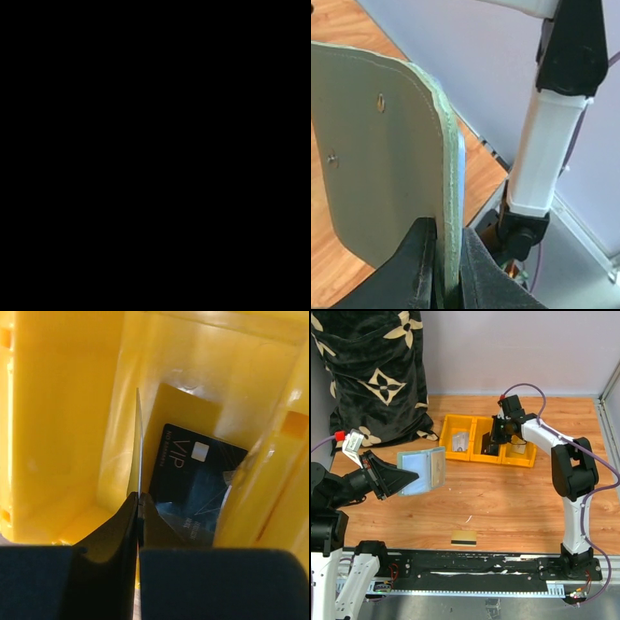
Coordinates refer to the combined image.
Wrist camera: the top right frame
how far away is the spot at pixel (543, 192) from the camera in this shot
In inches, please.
That's 22.8 in.
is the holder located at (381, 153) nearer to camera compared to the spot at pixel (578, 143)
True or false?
True.
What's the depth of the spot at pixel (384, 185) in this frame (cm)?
About 16.7 cm from the camera.
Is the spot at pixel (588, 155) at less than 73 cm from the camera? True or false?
False.
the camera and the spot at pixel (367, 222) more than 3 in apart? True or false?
True.
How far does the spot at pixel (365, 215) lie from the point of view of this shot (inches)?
Around 7.2 in.
